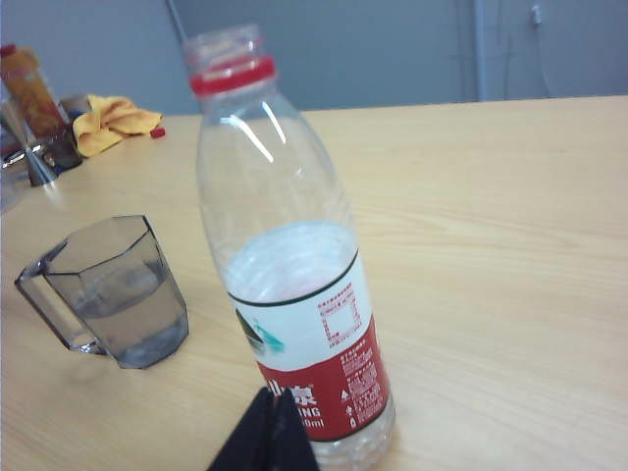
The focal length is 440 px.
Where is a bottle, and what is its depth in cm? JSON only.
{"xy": [295, 295], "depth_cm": 17.4}
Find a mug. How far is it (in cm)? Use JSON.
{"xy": [113, 295], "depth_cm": 31.2}
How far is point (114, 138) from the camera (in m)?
1.019
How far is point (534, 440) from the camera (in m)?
0.238
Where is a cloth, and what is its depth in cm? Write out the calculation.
Location: (113, 120)
Edges: (105, 97), (122, 140)
Size in pixels = sqrt((122 - 105)**2 + (140 - 97)**2) = 46 px
Real size ~ 10.1 cm
Distance from the camera = focal length * real size / size in pixels = 440 * 10.1 / 46 = 96.6 cm
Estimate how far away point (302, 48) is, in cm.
207.8
